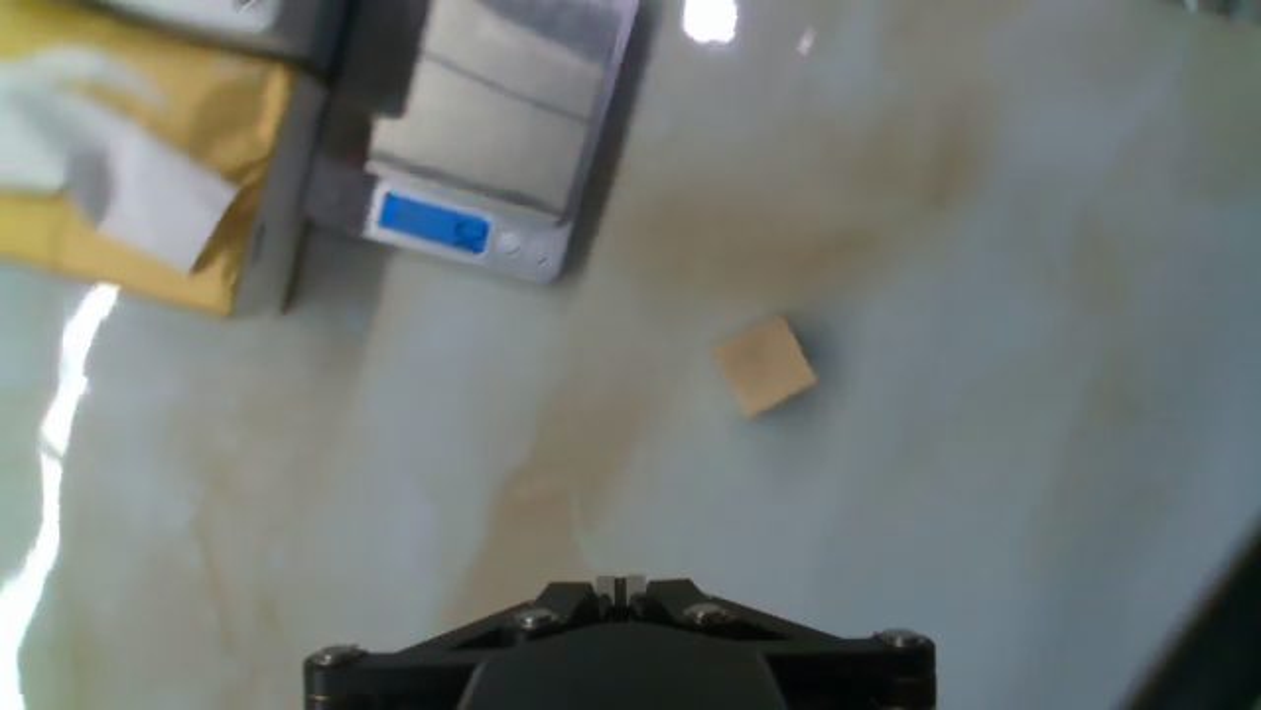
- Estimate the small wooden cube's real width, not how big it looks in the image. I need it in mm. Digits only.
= 30
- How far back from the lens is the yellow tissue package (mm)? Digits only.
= 309
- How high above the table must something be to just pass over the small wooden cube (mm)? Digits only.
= 18
